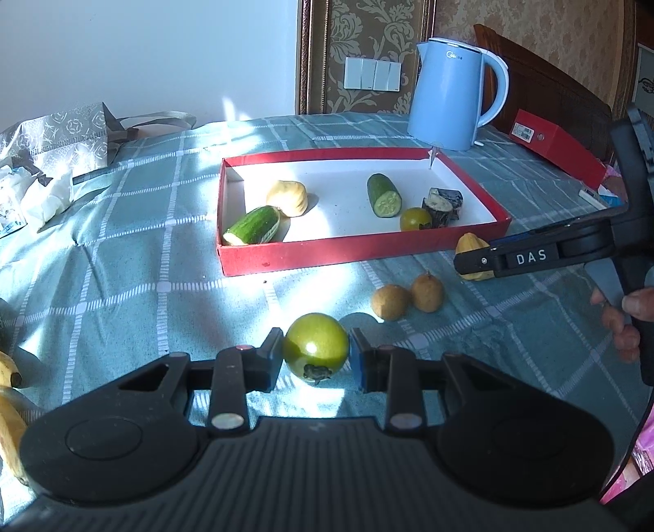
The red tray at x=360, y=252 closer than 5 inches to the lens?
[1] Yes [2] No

[2]

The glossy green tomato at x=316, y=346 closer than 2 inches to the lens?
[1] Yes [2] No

[2]

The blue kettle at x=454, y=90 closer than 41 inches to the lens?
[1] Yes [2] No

[1]

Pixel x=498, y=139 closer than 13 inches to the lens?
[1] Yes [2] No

[2]

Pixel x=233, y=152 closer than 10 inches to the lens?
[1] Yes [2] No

[2]

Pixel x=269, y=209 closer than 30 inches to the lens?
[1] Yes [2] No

[1]

